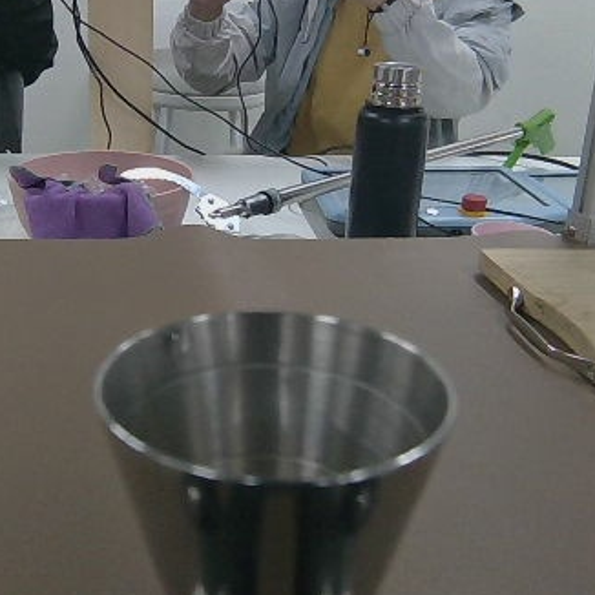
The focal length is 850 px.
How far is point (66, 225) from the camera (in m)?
0.79
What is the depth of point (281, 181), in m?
1.24
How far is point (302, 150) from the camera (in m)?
1.68
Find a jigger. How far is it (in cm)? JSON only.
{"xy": [280, 435], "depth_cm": 21.0}
